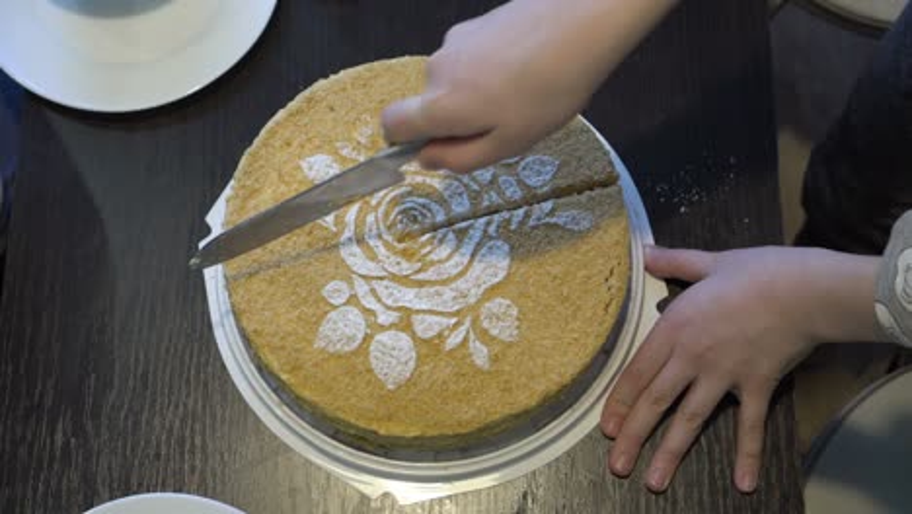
The z-distance from the camera to the round cake is 865mm.
Measured in 3D, the distance from the round cake near (427, 271) to the surface at (115, 433) is 213mm.
The distance between the lens and the surface at (817, 316) is 850mm.
The camera is separated from the knife by 843mm.
The depth of the surface at (408, 337) is 850mm.
The camera is separated from the surface at (123, 433) by 877mm.
Taking depth into account, the surface at (408, 337) and the knife near (308, 205) are 97mm apart.
The z-distance from the camera to the surface at (115, 433) is 877mm.
